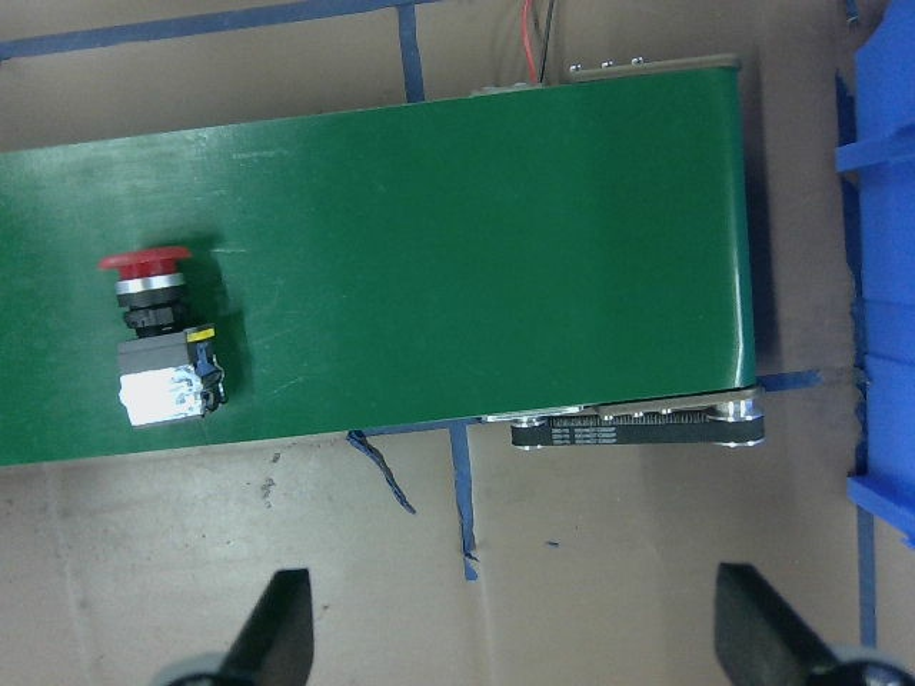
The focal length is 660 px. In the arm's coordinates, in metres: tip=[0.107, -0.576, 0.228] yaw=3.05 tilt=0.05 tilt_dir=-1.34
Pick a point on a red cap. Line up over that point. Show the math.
Red cap: at (157, 260)
Where the gripper would land: (488, 415)
Gap right in the picture ~ -0.154 m
Gap up in the picture ~ 0.090 m
Picture right, in the arm's axes = (cos(yaw), sin(yaw)) = (cos(3.05), sin(3.05)) = (-0.996, 0.091)
Picture up, in the arm's axes = (-sin(yaw), cos(yaw)) = (-0.091, -0.996)
Move = gap right * picture right + gap up * picture up = -0.154 * (-0.996, 0.091) + 0.090 * (-0.091, -0.996) = (0.145, -0.104) m
Target = tip + move = (0.107, -0.576) + (0.145, -0.104) = (0.252, -0.680) m
Distance to move = sqrt(0.145**2 + (-0.104)**2) = 0.178 m
Lined up to begin with (within 0.02 m)? 0.178 >= 0.02, so no
